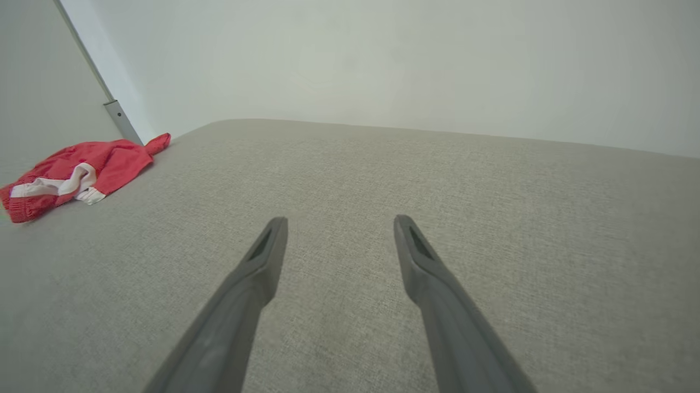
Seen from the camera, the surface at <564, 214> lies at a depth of 199 millimetres.
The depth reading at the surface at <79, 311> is 210 millimetres.
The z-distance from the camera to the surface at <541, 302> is 149 millimetres.
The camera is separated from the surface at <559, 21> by 359 millimetres.
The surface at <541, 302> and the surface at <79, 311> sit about 340 millimetres from each other.
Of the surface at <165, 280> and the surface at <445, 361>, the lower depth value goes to the surface at <445, 361>.
